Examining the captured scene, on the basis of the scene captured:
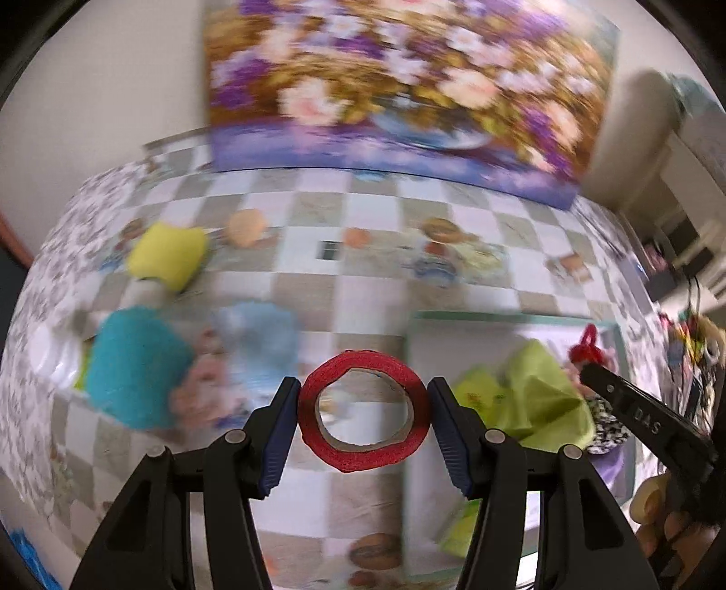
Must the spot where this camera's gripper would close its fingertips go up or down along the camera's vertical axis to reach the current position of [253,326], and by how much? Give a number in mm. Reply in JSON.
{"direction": "up", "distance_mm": 24}

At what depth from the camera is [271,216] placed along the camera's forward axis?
306mm

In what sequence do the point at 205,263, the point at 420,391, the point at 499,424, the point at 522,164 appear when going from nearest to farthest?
the point at 420,391, the point at 499,424, the point at 205,263, the point at 522,164

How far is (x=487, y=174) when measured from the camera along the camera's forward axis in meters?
0.342

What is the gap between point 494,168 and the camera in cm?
33.2

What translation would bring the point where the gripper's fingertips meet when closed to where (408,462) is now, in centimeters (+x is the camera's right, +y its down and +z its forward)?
(3.8, 8.7, 6.9)

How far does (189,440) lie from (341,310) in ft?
0.623

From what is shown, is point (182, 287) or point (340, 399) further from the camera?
point (182, 287)

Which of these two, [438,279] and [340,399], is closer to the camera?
[340,399]

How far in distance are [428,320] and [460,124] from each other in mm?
270

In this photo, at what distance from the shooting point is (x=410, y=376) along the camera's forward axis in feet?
0.377

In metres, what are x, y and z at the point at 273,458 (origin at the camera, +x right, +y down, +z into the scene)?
(-0.027, 0.044, 0.073)

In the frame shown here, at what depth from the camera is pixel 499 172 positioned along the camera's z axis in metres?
0.336

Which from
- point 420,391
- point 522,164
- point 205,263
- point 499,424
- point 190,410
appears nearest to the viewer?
point 420,391

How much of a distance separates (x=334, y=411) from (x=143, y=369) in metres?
0.152

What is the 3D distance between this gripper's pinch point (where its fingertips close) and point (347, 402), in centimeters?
10.3

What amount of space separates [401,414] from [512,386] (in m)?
0.101

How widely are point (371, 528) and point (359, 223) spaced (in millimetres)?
305

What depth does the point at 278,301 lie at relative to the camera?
10.20 inches

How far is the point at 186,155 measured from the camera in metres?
0.347

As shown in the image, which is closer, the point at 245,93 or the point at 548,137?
the point at 245,93

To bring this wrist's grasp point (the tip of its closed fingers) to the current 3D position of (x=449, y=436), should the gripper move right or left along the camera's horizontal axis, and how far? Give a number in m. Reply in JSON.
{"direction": "right", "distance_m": 0.030}

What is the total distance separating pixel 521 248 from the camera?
1.021 ft

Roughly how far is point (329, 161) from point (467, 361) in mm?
306

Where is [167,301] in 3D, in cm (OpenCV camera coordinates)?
(-21.3, -1.2, 25.0)

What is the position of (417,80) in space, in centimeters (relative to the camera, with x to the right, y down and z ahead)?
(6.9, -28.6, 25.0)

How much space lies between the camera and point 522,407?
0.202 meters
